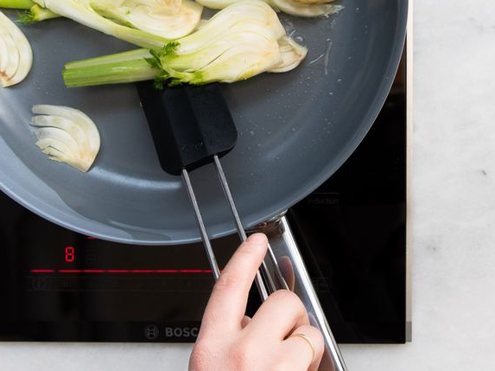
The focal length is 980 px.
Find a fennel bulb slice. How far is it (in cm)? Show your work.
Position in the image: (201, 53)
Endpoints: (64, 79), (296, 42)
Size in the image = √((296 − 64)² + (79 − 42)²) = 235 px
True size ≈ 14.7 cm
Depth = focal length × true size ÷ size in the image = 980 × 14.7 ÷ 235 = 61.3 cm
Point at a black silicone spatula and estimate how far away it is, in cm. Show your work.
Position in the image: (193, 142)
Endpoints: (172, 88), (263, 297)
Size in the image = √((263 − 172)² + (297 − 88)²) = 228 px
True size ≈ 14.0 cm
Depth = focal length × true size ÷ size in the image = 980 × 14.0 ÷ 228 = 60.2 cm
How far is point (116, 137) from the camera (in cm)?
64.1
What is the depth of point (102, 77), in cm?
62.0
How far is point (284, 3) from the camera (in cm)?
62.1
